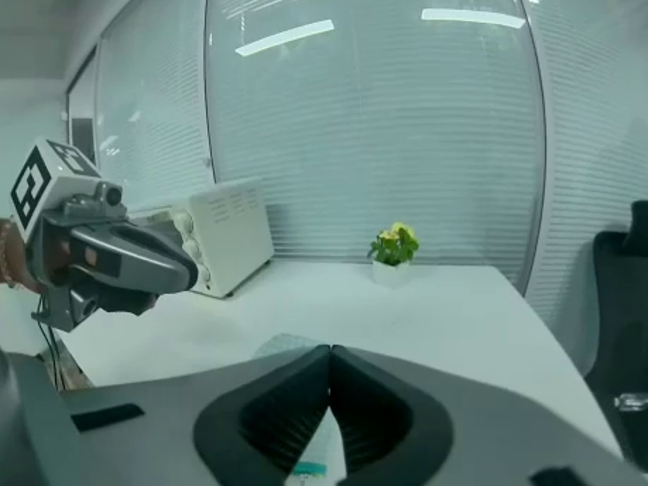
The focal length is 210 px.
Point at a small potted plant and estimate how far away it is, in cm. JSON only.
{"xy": [394, 247], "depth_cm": 45.7}
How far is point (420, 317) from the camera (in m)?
0.39
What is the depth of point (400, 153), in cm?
53.4
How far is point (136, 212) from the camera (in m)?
0.45
